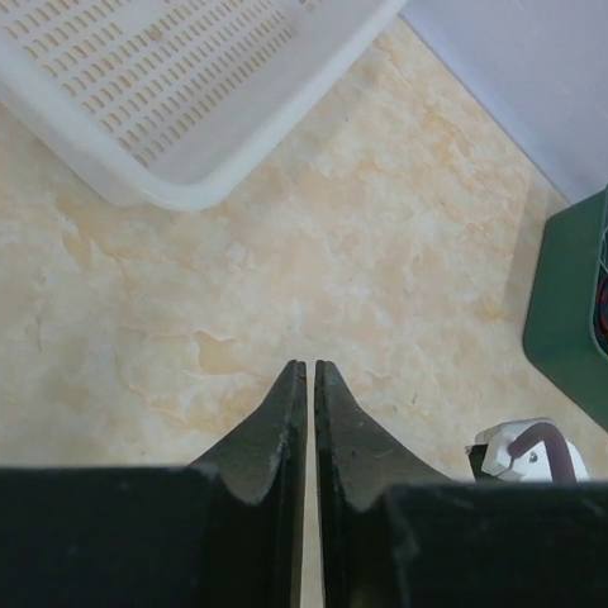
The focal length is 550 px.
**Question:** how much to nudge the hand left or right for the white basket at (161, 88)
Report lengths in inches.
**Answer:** left 4.3

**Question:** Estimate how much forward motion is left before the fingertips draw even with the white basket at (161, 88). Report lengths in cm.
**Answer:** 29.8

